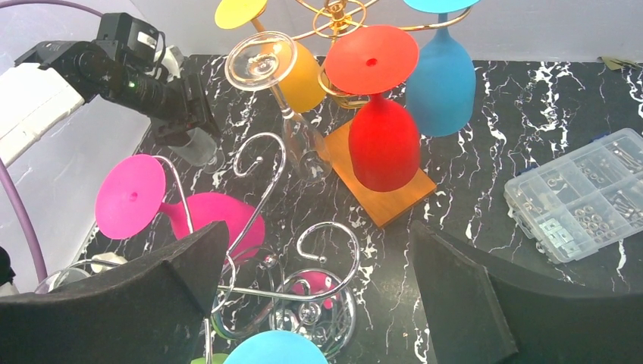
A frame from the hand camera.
[request] The orange wooden block on the left side of the tool?
[reply] No.
[request] Along the gripper's pointing direction, how far is the fingertip plane from the orange wooden block? Report lengths in centimeters. Use a full sentence.
[reply] For the fingertips to be even with the orange wooden block, the arm must advance 24.9 cm.
